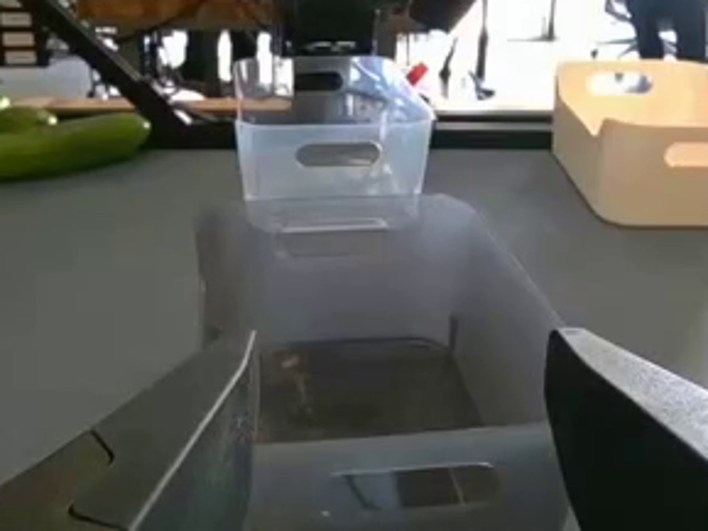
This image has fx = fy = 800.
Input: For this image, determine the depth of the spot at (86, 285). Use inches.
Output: ~19.3 inches
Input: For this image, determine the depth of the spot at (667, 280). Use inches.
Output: ~20.3 inches
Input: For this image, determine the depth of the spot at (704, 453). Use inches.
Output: ~2.8 inches
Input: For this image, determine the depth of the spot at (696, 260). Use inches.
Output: ~21.4 inches
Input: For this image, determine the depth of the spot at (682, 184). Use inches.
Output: ~22.3 inches
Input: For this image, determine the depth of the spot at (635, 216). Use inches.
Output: ~23.0 inches
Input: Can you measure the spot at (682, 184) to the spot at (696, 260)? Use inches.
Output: ~2.3 inches
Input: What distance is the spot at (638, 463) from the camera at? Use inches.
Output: ~3.2 inches
